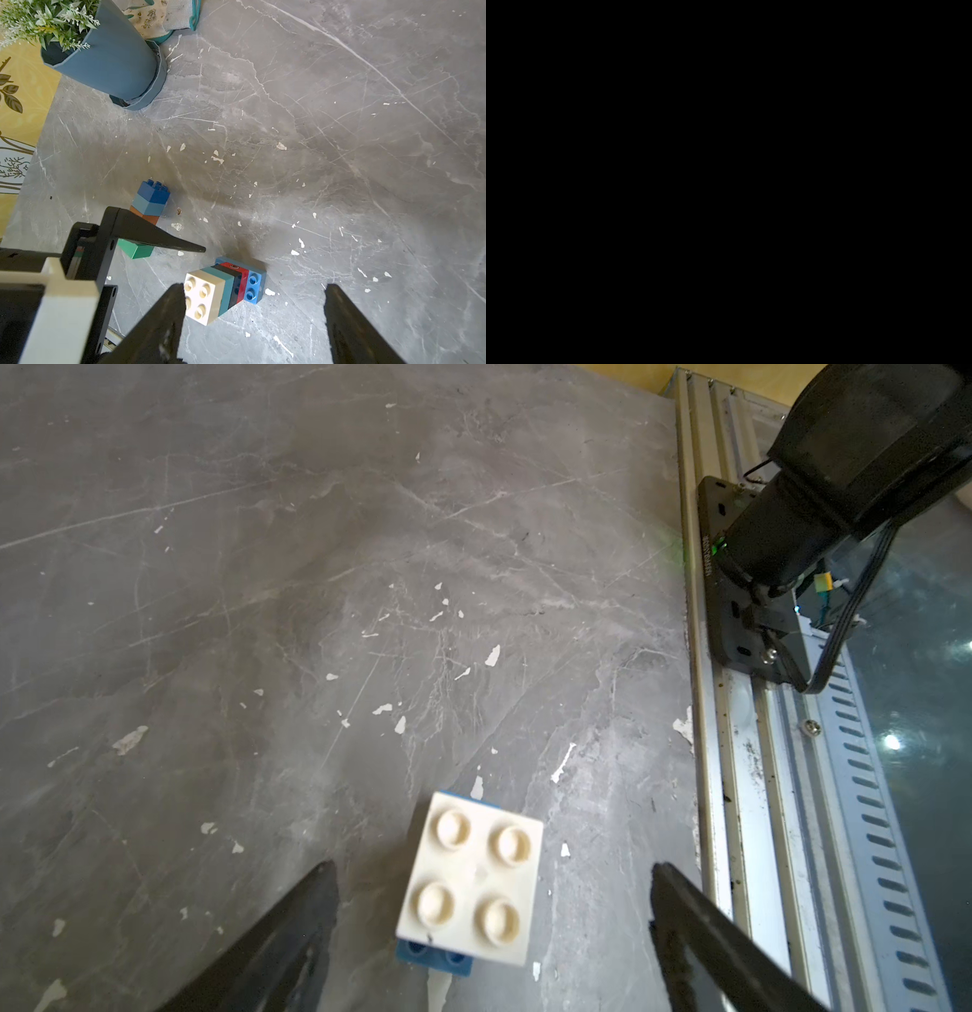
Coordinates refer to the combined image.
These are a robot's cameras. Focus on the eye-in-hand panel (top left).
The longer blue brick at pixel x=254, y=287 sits 0.172 meters from the gripper's fingertips.
